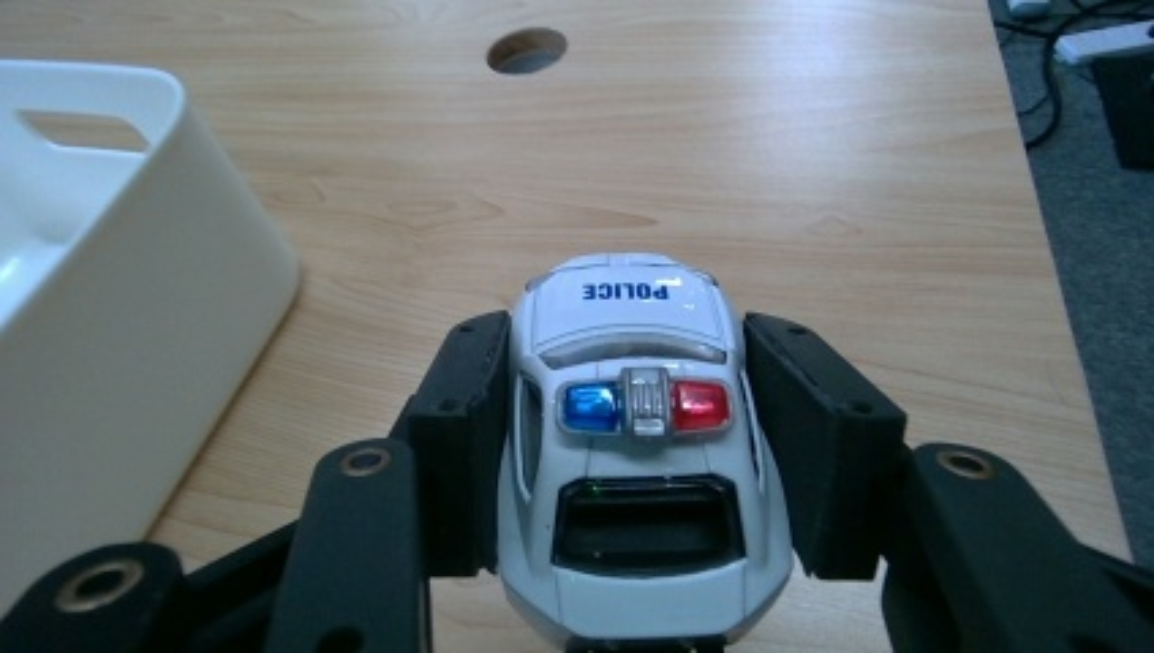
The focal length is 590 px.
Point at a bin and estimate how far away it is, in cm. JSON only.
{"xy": [110, 273], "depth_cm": 17.2}
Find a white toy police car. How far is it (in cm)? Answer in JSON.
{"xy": [632, 450], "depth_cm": 8.0}
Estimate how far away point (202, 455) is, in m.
0.23
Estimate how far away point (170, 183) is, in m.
0.19
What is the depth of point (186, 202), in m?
0.20
